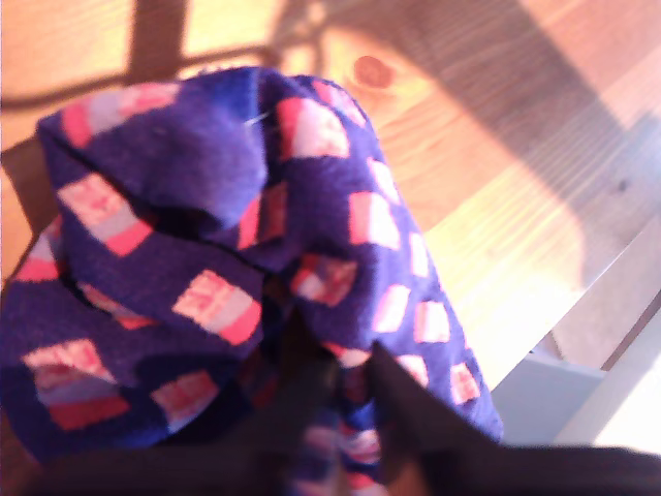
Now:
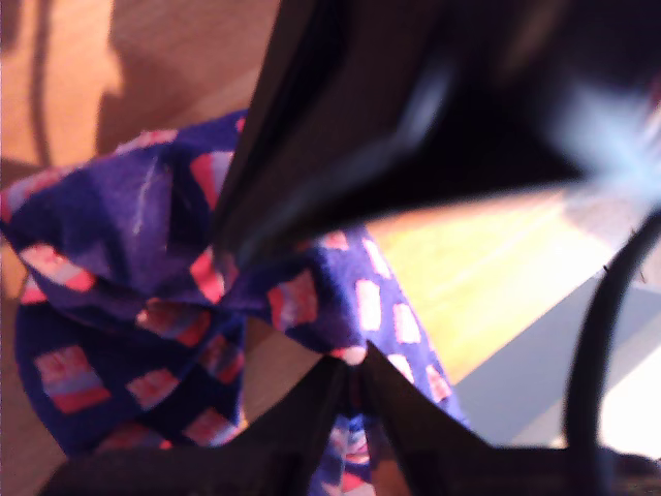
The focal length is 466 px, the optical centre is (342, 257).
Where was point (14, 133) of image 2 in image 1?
out of view
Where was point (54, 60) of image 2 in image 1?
out of view
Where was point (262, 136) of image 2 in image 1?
moved
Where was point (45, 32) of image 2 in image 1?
out of view
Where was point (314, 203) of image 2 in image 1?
moved
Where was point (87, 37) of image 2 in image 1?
out of view
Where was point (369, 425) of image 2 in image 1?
on the gripper
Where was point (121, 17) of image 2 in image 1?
out of view
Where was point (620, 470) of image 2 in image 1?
on the gripper
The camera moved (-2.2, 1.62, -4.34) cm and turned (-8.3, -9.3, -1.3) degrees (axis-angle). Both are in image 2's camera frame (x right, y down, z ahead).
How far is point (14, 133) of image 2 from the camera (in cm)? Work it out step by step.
Match in image 1: out of view, so can't triangulate
Estimated depth ≈ 15.3 cm
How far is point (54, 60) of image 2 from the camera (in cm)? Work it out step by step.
Match in image 1: out of view, so can't triangulate
Estimated depth ≈ 15.2 cm
